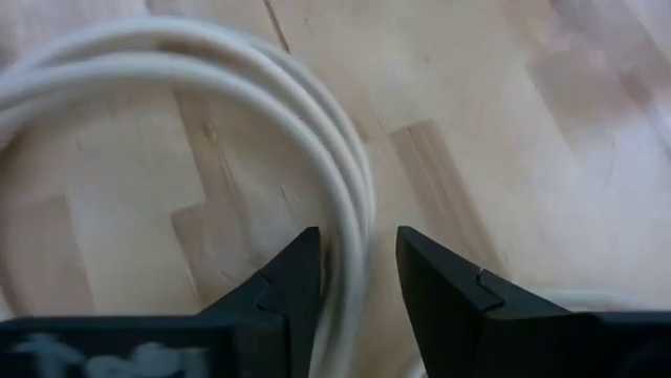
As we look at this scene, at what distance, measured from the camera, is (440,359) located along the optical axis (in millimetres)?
76

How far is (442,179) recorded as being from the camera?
0.124m

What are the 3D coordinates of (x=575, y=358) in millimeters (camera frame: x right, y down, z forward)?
(28, 20, 40)

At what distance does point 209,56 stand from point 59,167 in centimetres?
6.1

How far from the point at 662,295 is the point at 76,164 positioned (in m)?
0.207

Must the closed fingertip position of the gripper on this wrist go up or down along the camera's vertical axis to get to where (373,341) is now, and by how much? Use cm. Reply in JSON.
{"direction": "down", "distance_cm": 3.0}

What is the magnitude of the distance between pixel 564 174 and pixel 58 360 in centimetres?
14.9

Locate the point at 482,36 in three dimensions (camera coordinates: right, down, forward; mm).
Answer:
(60, -61, 137)

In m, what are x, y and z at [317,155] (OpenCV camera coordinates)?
(-0.005, -0.010, 0.111)

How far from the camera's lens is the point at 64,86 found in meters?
0.110

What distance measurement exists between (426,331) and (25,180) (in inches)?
5.16

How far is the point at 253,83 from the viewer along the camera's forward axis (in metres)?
0.116

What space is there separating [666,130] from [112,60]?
205 millimetres

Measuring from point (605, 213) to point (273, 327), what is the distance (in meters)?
0.133

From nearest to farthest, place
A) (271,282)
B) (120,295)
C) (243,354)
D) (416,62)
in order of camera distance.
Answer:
(243,354) < (271,282) < (120,295) < (416,62)

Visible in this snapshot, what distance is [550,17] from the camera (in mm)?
141

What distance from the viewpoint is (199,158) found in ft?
0.375

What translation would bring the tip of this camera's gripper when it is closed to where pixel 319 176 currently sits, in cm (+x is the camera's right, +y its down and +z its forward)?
(-1.5, -2.2, 0.3)

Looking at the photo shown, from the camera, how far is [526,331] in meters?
0.047

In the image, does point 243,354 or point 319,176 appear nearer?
point 243,354

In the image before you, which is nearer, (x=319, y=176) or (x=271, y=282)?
(x=271, y=282)

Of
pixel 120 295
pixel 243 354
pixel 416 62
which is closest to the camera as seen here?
pixel 243 354

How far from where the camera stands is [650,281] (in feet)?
0.397

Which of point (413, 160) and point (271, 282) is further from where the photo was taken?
point (413, 160)

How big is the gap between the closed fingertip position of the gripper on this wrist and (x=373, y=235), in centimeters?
0.6

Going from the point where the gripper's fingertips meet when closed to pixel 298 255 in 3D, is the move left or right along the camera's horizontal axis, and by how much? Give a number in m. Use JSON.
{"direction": "left", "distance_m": 0.019}

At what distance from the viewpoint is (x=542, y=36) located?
13.8 cm
